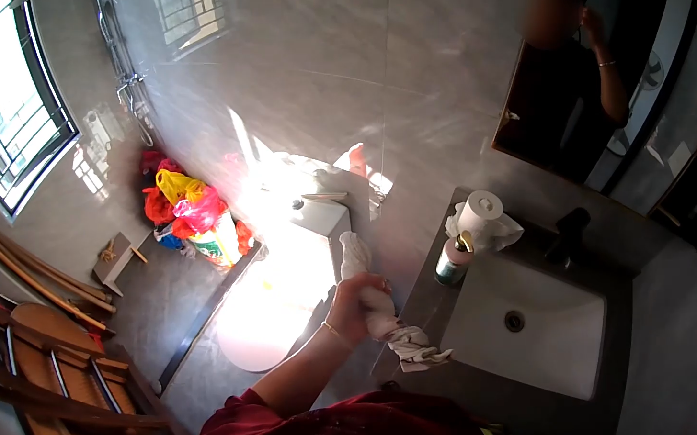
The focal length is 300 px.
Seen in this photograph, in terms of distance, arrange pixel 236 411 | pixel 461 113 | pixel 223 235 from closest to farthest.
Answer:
pixel 236 411
pixel 461 113
pixel 223 235

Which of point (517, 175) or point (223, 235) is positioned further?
point (223, 235)

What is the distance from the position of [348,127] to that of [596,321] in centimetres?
86.2

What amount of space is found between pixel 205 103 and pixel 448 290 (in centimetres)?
105.1

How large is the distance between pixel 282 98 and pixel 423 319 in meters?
0.677

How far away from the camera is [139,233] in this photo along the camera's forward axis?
5.720 feet

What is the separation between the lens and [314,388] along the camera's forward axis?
1.186ft

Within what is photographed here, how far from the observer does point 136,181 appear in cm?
172.6

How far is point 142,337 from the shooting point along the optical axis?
1.415 meters

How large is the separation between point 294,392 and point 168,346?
1523mm

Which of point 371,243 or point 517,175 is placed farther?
point 371,243

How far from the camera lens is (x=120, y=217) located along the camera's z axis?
65.59 inches

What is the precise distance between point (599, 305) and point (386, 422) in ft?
2.277

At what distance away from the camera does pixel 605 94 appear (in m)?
0.535

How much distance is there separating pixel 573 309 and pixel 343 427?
71.6cm

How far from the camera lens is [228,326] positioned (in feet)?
3.535

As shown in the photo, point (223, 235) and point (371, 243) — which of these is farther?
point (223, 235)

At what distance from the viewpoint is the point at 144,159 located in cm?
165.0

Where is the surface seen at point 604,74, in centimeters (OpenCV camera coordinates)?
(68.0, -40.1, 50.2)

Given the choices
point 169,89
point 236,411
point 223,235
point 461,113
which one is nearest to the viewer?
point 236,411

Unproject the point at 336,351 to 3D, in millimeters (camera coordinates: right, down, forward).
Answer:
(-19, 185, 379)

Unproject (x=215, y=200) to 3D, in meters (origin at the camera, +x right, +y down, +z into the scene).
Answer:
(-0.752, -0.097, 1.551)

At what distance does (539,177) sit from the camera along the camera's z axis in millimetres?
526
